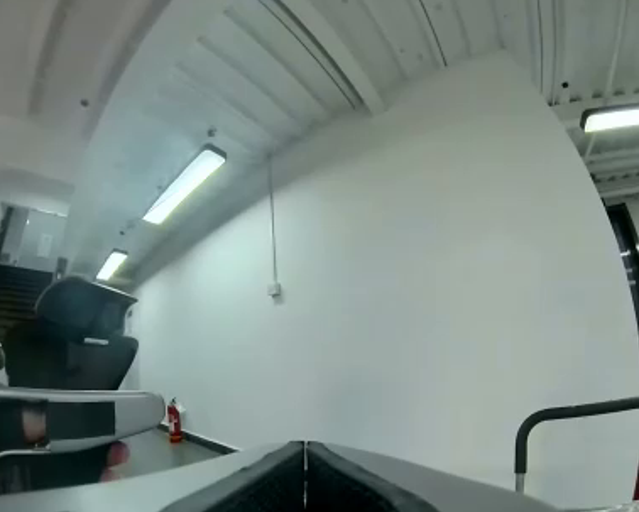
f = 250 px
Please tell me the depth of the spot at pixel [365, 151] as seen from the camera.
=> 160.7 centimeters.
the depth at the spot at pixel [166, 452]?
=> 150.9 centimeters.
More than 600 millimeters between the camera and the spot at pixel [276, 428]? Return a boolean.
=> True
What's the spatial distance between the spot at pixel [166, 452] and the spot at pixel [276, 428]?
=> 113.4 centimeters.
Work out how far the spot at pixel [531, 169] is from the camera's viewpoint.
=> 104.1 centimeters.
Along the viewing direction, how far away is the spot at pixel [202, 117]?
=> 176.1 centimeters.
